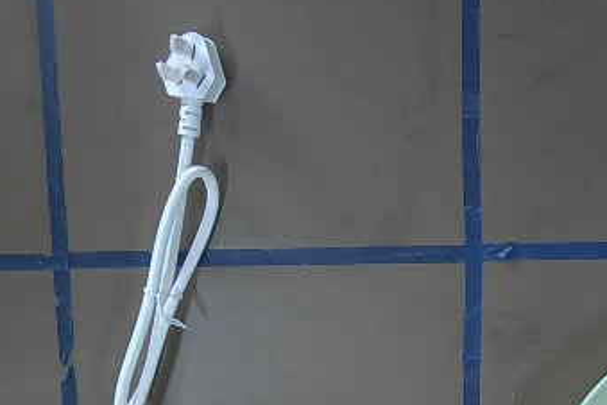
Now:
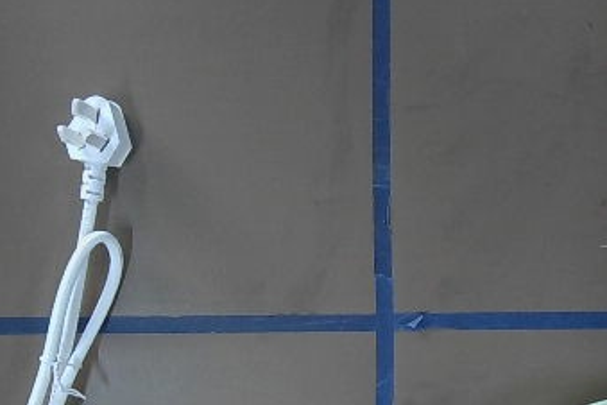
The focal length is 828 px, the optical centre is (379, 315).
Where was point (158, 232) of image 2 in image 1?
[252, 166]
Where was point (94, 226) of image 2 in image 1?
[191, 161]
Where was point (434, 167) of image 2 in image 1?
[524, 96]
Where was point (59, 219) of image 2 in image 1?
[158, 155]
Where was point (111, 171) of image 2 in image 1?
[207, 106]
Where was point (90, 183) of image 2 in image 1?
[187, 119]
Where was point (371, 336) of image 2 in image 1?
[460, 267]
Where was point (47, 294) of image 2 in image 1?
[148, 229]
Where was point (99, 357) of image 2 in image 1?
[198, 289]
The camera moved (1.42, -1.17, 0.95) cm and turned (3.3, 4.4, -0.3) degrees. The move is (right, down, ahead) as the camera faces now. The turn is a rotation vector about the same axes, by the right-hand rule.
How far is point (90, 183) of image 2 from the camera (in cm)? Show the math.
Match in image 1: (187, 119)
Lens distortion: small
Without the rotation = (187, 119) rotated by (-3.3, -4.4, 0.3) degrees = (122, 164)
Parallax in x = 122 - 90 = 32 px
Pixels from centre = 122 - 379 = -257 px
Depth = (focal length * move right - pixels from centre * move ahead) / parallax = (828 * 1.42 - (-257) * 0.95) / 32 = (1175.76 - (-244.15)) / 32 = 1419.91 / 32 = 44.4 cm
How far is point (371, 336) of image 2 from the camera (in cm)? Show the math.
Match in image 1: (460, 267)
Lens distortion: small
Without the rotation = (460, 267) rotated by (-3.3, -4.4, 0.3) degrees = (396, 315)
Parallax in x = 396 - 371 = 25 px
Pixels from centre = 396 - 379 = 17 px
Depth = (focal length * move right - pixels from centre * move ahead) / parallax = (828 * 1.42 - 17 * 0.95) / 25 = (1175.76 - 16.15) / 25 = 1159.61 / 25 = 46.4 cm
